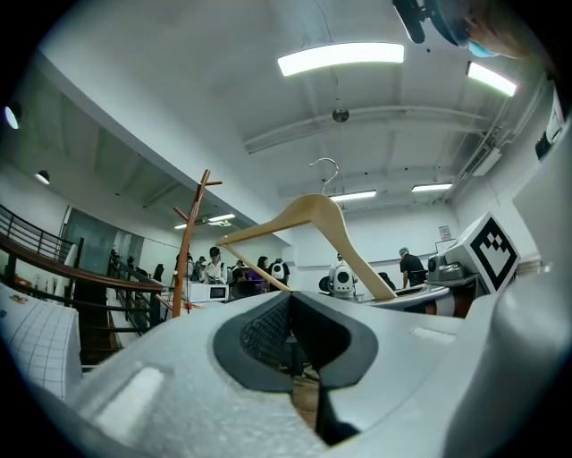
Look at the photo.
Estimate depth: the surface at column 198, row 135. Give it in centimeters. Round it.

135 centimeters, roughly.

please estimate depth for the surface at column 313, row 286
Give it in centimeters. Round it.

Estimated at 365 centimeters.

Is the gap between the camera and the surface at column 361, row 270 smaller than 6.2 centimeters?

No

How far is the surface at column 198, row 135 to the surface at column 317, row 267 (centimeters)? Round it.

Just about 392 centimeters.

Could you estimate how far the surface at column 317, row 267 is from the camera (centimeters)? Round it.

Roughly 375 centimeters.

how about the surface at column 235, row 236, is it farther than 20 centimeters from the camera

Yes

